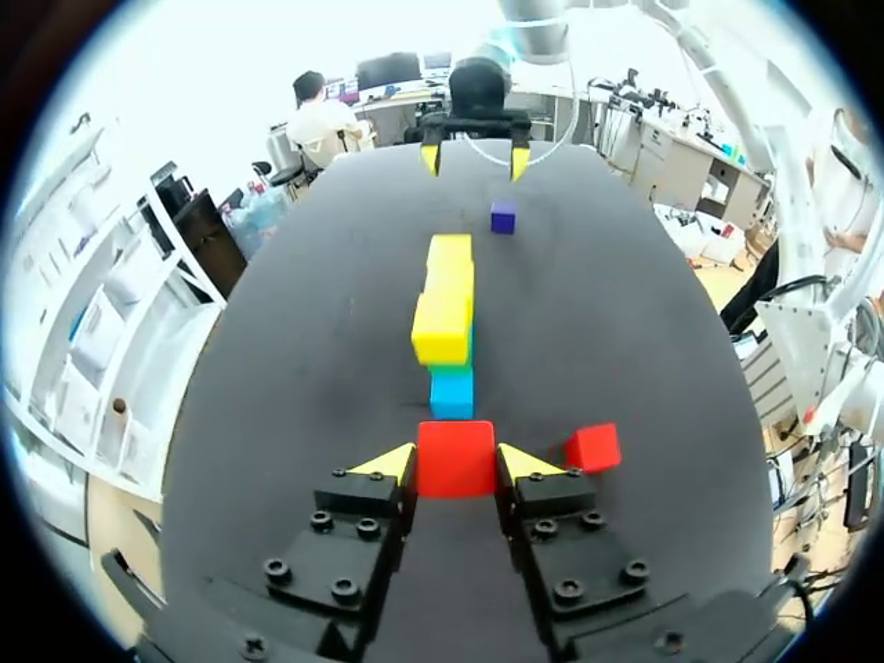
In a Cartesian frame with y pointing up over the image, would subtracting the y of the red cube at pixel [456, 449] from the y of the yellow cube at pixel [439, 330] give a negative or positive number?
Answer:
positive
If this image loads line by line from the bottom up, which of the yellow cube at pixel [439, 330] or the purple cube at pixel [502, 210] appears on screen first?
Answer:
the yellow cube
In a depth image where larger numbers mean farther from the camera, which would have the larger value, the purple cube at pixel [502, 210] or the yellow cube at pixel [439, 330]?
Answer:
the purple cube
